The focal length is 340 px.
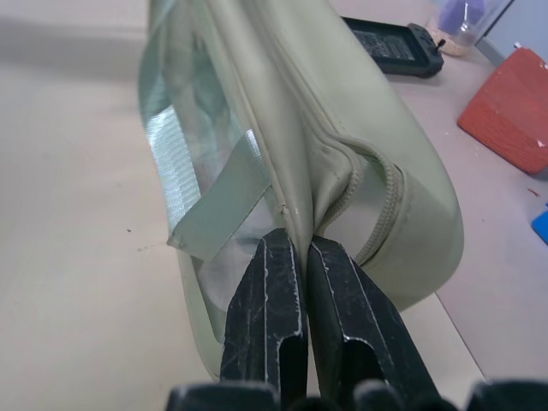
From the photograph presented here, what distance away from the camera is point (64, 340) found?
19.4 cm

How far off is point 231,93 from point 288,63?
3.4 centimetres

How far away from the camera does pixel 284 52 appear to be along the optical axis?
137mm

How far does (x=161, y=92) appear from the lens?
20.0 centimetres

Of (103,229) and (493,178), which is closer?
(103,229)

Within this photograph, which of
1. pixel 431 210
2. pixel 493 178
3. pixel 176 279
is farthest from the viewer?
pixel 493 178

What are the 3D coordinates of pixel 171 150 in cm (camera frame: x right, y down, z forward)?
(-5.7, -3.2, 19.4)

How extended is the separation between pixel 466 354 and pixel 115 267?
271 millimetres

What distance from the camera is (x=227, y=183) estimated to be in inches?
4.49

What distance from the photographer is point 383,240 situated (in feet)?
0.312

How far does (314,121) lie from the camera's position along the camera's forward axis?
118mm

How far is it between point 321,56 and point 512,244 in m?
0.330

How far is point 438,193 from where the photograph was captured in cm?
10.7

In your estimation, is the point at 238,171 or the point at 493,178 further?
the point at 493,178

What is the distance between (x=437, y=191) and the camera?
10.8 cm

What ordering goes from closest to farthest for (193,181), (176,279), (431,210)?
(431,210) → (193,181) → (176,279)

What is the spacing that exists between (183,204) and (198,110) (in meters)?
0.051

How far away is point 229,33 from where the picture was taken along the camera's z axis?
123 mm

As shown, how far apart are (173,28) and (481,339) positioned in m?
0.316

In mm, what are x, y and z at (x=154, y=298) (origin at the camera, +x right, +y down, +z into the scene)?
(-76, 60, 221)

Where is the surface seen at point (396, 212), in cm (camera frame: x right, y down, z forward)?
(3.5, 0.2, 9.4)

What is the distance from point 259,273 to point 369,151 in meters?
0.054

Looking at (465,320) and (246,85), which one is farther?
(465,320)
